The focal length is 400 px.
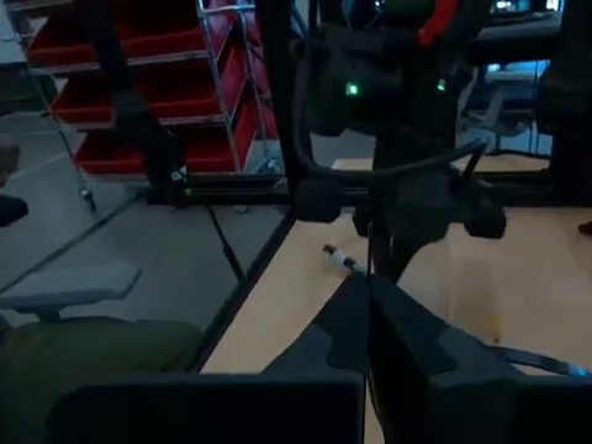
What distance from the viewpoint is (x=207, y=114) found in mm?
2117

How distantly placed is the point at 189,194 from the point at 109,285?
238 millimetres

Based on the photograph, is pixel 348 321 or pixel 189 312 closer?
pixel 348 321

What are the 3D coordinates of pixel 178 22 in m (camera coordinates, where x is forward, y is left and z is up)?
(1.988, 0.573, 0.976)

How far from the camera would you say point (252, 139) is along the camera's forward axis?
247.0 cm

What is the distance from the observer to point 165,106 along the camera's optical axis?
213.1 centimetres

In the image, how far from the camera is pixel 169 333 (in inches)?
25.77

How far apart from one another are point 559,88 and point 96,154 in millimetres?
2429

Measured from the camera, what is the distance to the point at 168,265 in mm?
1912

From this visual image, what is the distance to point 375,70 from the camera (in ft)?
0.904

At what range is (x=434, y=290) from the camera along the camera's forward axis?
1.254 feet

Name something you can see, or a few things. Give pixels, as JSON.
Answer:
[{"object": "ziptie", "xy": [369, 262]}]

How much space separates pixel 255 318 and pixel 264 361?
0.058 meters

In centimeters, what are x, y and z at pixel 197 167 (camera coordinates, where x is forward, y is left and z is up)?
(226.6, 54.1, 30.6)

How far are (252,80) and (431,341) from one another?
249.4 cm

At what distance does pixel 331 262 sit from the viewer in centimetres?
45.4

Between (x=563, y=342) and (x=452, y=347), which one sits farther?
(x=563, y=342)

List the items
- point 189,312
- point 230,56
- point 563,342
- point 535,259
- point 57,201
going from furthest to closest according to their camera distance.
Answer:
point 57,201, point 230,56, point 189,312, point 535,259, point 563,342
